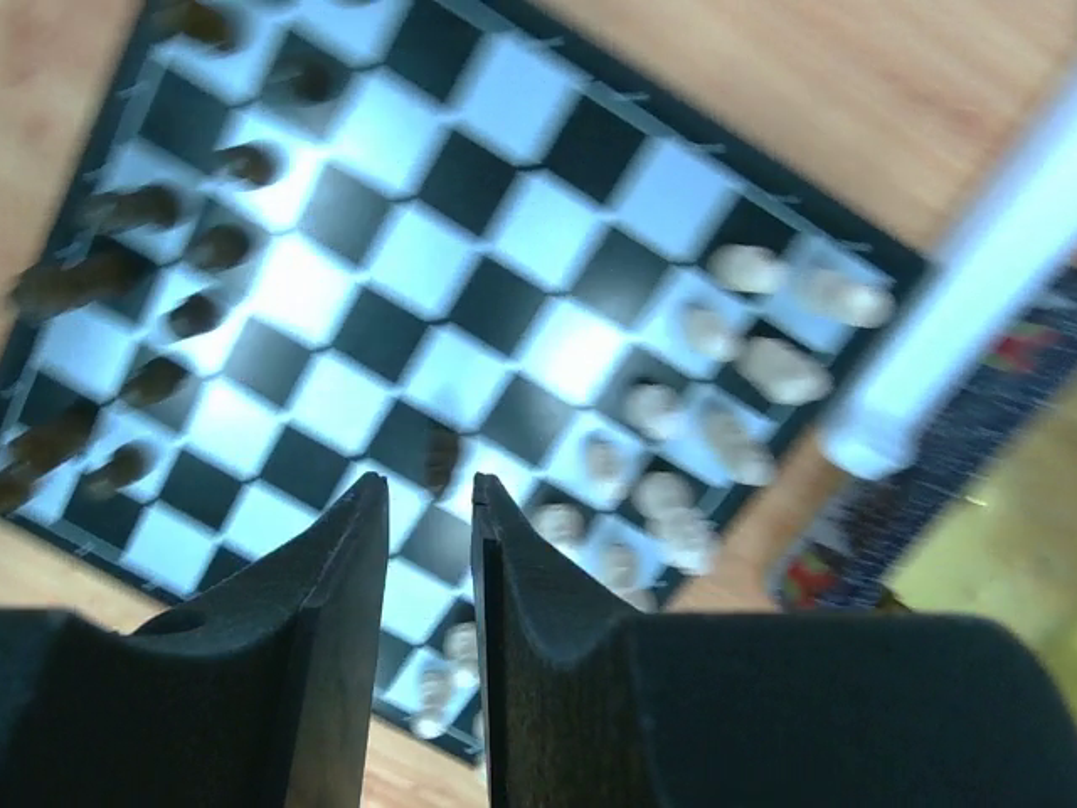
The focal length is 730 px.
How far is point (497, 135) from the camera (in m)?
0.247
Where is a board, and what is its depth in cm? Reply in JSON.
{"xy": [492, 217], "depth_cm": 25.5}
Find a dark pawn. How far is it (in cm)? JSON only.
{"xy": [145, 206], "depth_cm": 23.5}
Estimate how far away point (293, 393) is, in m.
0.278
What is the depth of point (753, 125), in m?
0.257
